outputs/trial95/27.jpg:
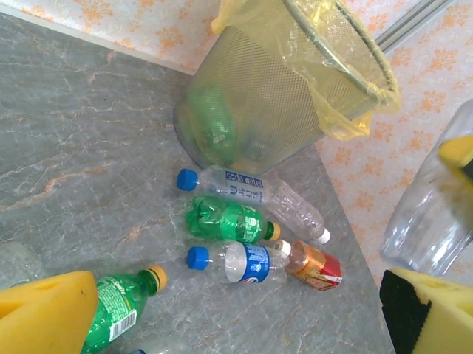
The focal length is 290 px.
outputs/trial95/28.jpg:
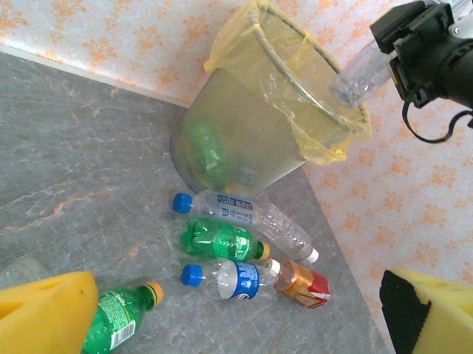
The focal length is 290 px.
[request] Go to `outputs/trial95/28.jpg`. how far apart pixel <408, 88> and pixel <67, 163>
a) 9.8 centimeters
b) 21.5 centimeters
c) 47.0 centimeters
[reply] c)
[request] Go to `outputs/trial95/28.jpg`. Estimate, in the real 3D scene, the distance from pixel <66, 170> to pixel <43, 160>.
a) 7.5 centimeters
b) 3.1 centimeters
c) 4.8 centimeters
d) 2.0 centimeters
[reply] b)
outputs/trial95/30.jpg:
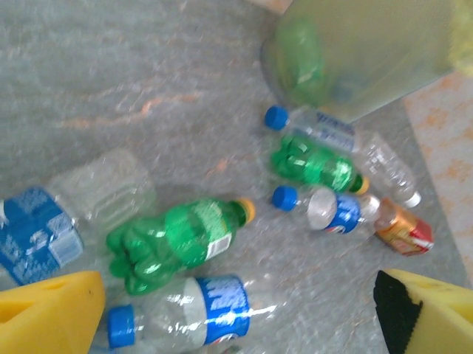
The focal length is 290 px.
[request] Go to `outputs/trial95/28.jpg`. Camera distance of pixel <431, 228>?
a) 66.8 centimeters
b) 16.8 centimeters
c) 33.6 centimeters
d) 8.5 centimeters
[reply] a)
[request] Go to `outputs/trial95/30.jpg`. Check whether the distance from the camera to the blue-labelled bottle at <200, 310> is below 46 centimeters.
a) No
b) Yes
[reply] b)
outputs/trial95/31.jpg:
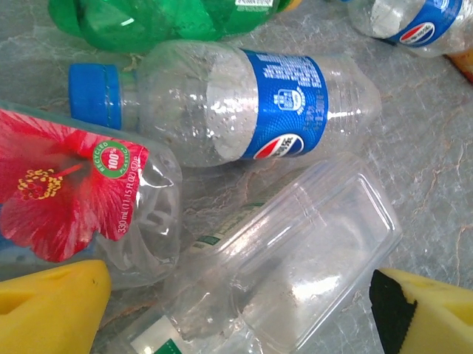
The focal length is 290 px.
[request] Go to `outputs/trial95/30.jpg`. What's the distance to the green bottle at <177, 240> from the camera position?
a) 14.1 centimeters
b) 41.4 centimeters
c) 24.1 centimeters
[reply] c)
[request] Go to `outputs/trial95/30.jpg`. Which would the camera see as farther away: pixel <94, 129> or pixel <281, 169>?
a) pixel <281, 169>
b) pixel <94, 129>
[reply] a)
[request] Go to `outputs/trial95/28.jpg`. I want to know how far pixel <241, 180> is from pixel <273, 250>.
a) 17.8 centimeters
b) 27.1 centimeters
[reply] a)
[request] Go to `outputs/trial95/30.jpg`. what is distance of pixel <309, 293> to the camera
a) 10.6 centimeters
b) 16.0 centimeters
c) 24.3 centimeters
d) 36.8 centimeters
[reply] d)
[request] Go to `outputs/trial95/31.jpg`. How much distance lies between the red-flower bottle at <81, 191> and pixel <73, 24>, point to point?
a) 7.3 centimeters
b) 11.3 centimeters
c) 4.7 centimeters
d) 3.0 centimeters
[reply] a)
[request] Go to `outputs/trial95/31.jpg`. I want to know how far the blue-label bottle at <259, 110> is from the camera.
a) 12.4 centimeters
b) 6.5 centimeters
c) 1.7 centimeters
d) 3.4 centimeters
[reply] a)
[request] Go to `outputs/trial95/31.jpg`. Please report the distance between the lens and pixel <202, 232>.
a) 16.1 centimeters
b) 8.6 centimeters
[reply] a)
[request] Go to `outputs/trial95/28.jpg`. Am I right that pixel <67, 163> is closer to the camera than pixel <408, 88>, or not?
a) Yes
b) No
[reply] b)
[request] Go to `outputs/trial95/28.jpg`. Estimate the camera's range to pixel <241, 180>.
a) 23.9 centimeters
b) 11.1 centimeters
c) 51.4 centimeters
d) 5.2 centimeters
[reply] c)
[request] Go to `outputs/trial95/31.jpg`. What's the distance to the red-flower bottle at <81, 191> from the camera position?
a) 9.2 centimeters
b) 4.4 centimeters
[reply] a)
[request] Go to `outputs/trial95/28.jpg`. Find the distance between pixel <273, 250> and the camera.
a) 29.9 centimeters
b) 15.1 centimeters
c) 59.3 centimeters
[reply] c)
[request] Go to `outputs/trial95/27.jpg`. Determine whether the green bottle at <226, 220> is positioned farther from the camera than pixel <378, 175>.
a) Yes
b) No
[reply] b)
